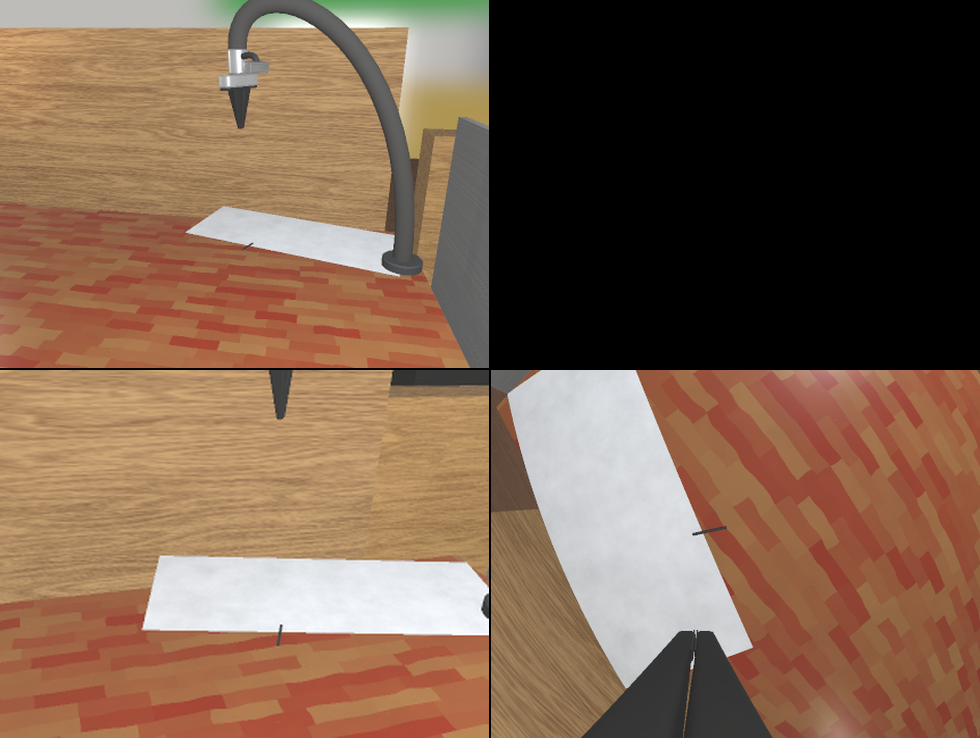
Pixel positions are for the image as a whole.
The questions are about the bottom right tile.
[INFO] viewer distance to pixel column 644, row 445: 16 in.
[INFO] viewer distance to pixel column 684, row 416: 16 in.
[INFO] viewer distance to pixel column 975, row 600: 18 in.
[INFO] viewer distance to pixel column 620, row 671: 18 in.
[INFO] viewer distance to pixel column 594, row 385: 15 in.
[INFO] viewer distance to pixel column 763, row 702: 19 in.
